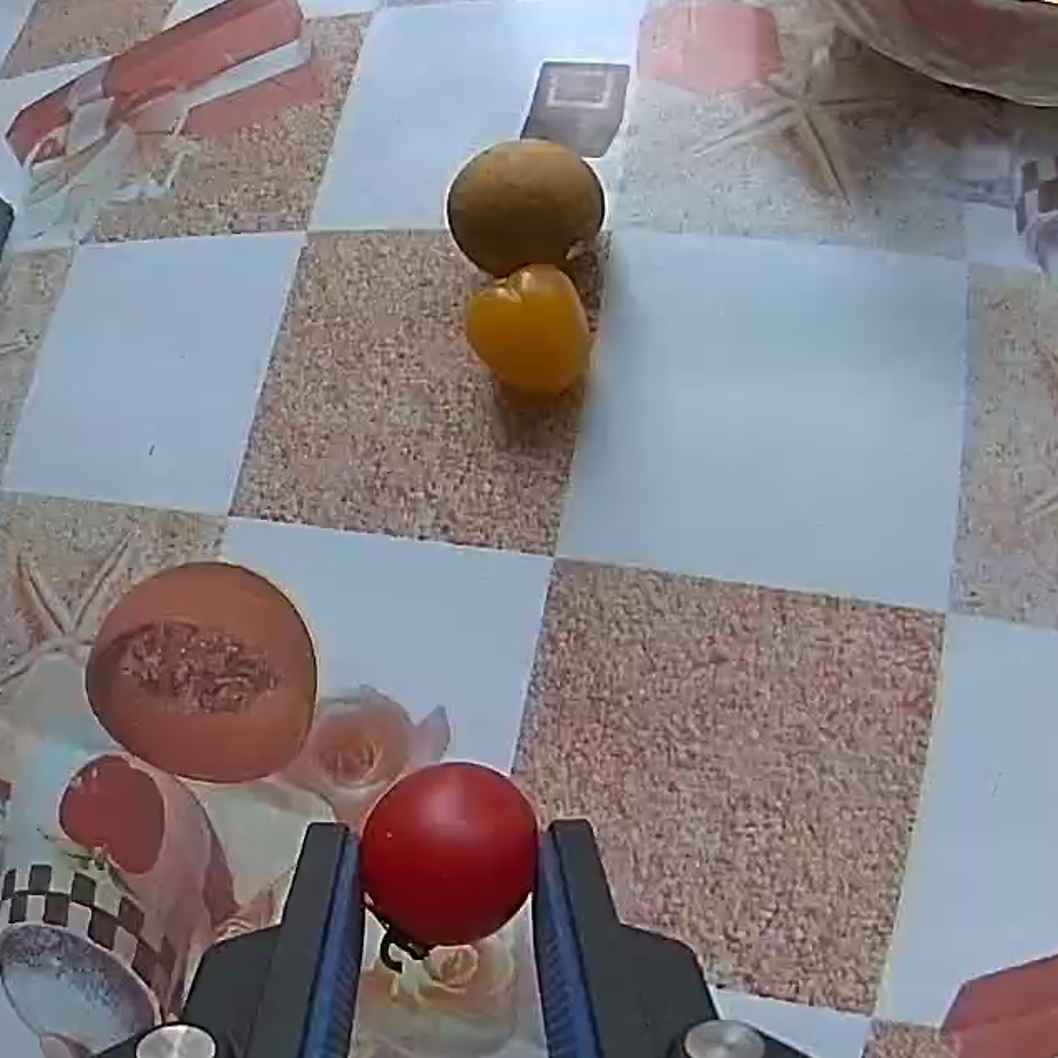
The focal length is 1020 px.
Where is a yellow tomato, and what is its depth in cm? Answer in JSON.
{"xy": [529, 326], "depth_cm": 16.4}
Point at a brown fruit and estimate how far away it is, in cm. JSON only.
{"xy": [525, 205], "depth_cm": 16.5}
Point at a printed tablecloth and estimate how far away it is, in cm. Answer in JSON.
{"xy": [733, 729], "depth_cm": 15.6}
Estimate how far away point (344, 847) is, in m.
0.115
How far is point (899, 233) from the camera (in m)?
0.162
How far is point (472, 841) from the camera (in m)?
0.115
